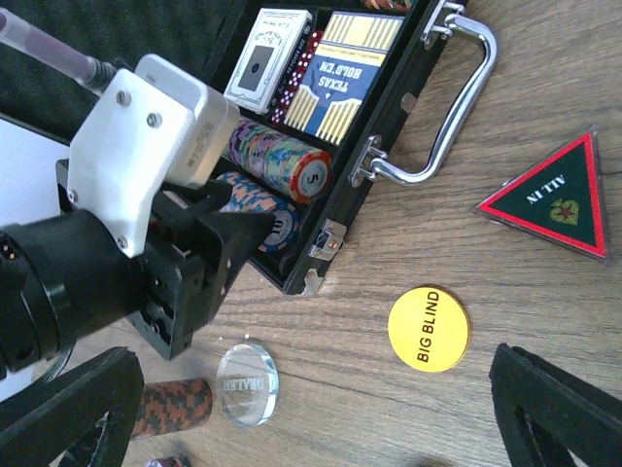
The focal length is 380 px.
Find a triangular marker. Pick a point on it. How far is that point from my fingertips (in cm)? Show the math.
Where the fingertips would meet: pixel (315, 370), depth ≈ 9.5 cm
Triangular marker: pixel (556, 201), depth ≈ 18.3 cm
Forward = object depth − fingertip depth = 18.3 − 9.5 = 8.8 cm
Right of the fingertips ≈ 11.9 cm
Down from the fingertips ≈ -5.0 cm
Total distance = √(forward² + right² + down²) = √(8.8² + 11.9² + (-5.0)²) = 15.6 cm
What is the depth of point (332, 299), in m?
0.265
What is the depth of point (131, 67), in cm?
35.2
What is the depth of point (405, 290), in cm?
23.3
